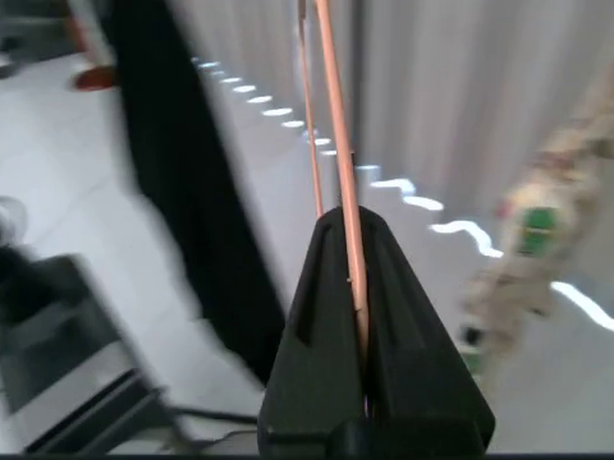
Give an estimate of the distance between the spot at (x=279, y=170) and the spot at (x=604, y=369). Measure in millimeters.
Somewhere around 1513 millimeters.
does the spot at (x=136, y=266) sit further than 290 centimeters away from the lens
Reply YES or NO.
NO
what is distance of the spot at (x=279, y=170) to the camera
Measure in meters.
Approximately 2.060 meters.
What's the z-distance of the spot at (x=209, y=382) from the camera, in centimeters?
130.2 centimeters or so.
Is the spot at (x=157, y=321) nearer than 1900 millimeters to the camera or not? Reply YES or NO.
YES
